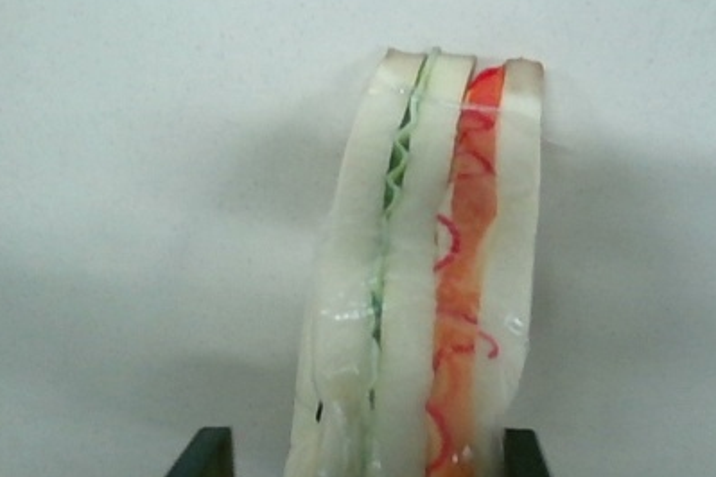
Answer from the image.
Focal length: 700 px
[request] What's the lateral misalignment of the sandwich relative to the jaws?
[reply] Right 11 millimetres.
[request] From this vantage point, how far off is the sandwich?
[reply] 150 millimetres.
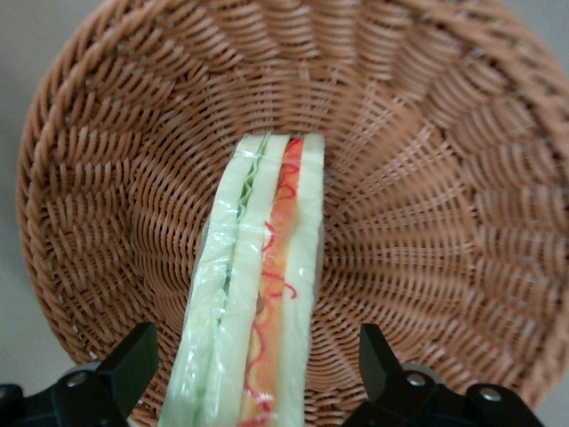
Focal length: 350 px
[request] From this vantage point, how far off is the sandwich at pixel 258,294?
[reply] 131 millimetres.
